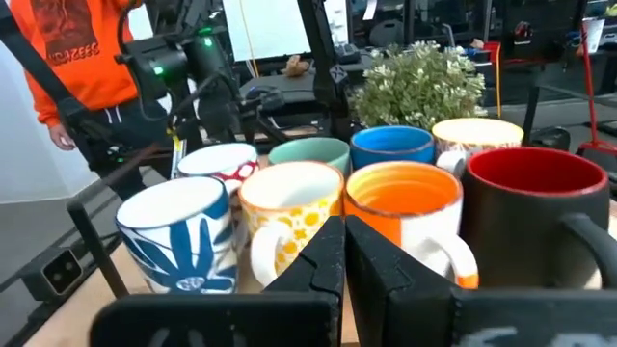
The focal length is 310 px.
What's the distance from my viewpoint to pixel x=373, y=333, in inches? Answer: 2.8 in.
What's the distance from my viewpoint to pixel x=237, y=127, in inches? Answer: 18.8 in.
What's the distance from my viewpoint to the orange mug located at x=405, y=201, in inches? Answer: 10.6 in.
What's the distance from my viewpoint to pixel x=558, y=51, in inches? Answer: 86.0 in.
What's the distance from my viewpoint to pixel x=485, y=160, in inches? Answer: 10.5 in.
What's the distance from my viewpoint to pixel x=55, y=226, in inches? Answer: 94.1 in.
